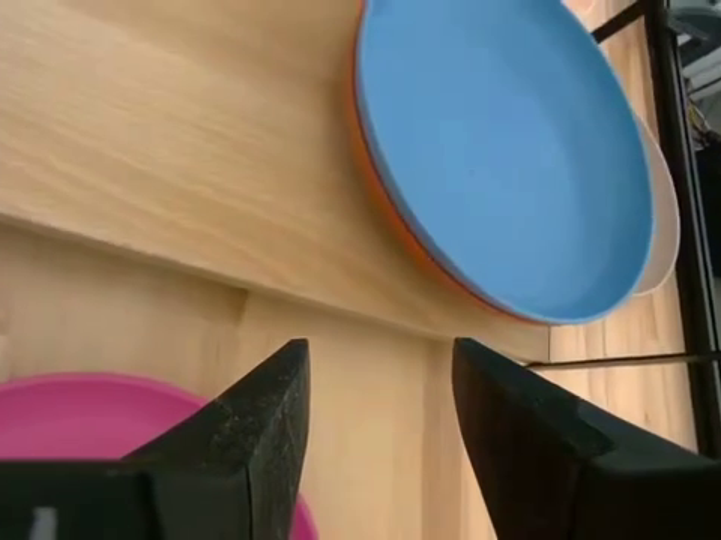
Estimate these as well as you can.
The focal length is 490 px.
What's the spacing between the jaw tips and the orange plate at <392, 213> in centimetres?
About 10.8 centimetres

